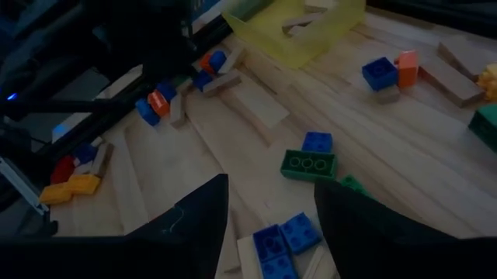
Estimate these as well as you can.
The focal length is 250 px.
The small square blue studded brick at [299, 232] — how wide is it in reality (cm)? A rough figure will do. It measures about 3 cm.
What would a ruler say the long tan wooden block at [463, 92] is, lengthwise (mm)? Best guess, 76 mm.
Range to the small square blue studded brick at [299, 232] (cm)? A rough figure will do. About 27 cm.
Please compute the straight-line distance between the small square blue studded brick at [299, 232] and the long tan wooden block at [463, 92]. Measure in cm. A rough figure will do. The distance is about 25 cm.
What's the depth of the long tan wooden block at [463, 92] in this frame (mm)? Somewhere near 291 mm.
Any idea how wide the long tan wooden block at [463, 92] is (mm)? Approximately 31 mm.
